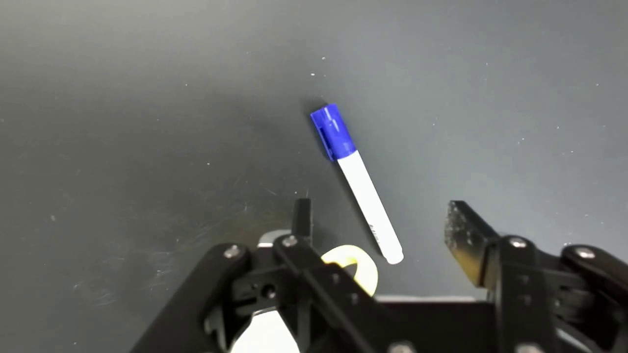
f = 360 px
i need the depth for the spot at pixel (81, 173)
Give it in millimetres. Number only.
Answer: 241
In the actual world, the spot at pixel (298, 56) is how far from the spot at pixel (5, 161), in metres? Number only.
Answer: 0.201
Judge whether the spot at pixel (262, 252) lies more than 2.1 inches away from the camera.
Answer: Yes
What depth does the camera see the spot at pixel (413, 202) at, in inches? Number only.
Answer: 11.2
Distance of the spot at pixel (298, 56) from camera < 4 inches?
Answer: No
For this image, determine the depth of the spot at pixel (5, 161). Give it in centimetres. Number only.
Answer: 23.2
